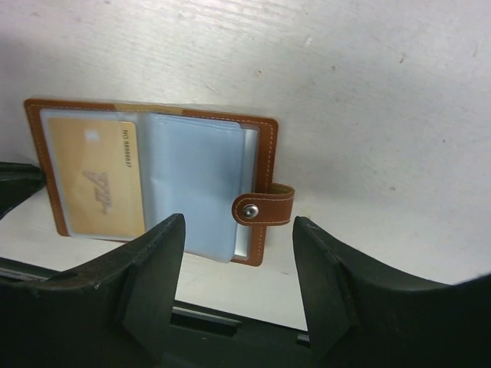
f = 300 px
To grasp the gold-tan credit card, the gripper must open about 0.059 m.
